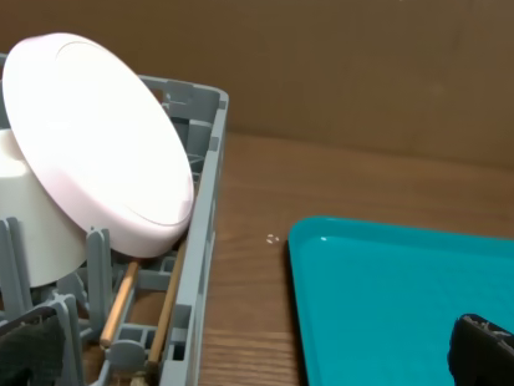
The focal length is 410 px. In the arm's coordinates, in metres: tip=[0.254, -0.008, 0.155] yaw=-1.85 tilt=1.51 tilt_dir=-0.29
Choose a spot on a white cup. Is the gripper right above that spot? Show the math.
White cup: pixel (4, 193)
Where the gripper would land: below the image
Offset right in the image ≈ -0.132 m
Offset up in the image ≈ 0.126 m
Image right, in the arm's axes = (cos(yaw), sin(yaw)) = (cos(-1.85), sin(-1.85)) = (-0.276, -0.961)
Image up, in the arm's axes = (-sin(yaw), cos(yaw)) = (0.961, -0.276)
Move = offset right × image right + offset up × image up = -0.132 × (-0.276, -0.961) + 0.126 × (0.961, -0.276) = (0.158, 0.092) m
Target = tip + move = (0.254, -0.008) + (0.158, 0.092) = (0.412, 0.084) m
Length of the move = √(0.158² + 0.092²) = 0.183 m
Lined up (within 0.02 m)? 0.183 ≥ 0.02, so no
